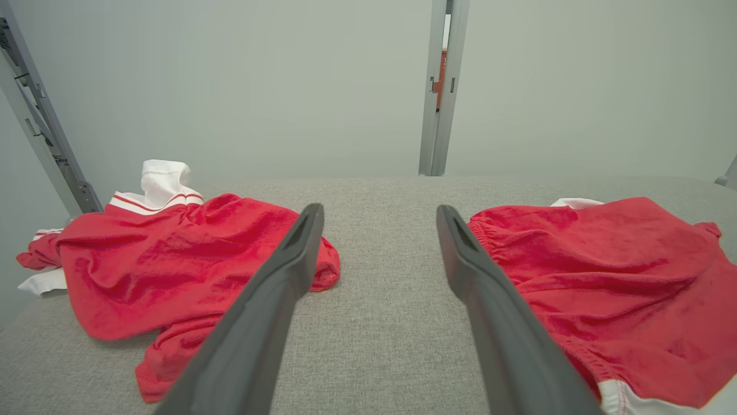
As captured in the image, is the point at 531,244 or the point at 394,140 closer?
the point at 531,244

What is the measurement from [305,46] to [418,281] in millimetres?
601

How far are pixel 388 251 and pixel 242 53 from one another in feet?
1.996

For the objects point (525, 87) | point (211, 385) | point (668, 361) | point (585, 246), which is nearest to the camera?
point (211, 385)

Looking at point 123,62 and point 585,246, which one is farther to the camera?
point 123,62

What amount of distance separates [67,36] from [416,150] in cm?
88.3

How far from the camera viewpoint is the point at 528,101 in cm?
70.7

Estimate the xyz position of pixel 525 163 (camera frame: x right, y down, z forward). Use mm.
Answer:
(447, -100, 790)

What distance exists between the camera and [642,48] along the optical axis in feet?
2.138

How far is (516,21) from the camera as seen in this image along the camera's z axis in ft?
2.043

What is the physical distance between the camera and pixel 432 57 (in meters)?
0.659

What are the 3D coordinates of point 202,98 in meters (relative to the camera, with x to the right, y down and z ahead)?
(-0.411, -0.250, 0.686)

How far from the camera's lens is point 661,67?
674 millimetres

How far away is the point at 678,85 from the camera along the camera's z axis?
0.694 metres

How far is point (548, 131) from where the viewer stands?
745 mm

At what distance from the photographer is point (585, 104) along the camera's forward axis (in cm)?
71.2

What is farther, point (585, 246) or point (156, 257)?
point (585, 246)

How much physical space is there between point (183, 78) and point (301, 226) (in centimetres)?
77.0

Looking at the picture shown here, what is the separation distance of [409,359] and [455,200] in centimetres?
24.2

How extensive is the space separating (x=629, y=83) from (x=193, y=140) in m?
1.147

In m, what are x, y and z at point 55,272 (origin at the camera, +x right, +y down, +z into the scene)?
(-0.330, 0.078, 0.277)

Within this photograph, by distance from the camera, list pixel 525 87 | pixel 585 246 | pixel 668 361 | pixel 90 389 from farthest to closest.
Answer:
pixel 525 87 → pixel 585 246 → pixel 90 389 → pixel 668 361

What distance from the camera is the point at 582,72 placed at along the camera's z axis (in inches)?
26.63
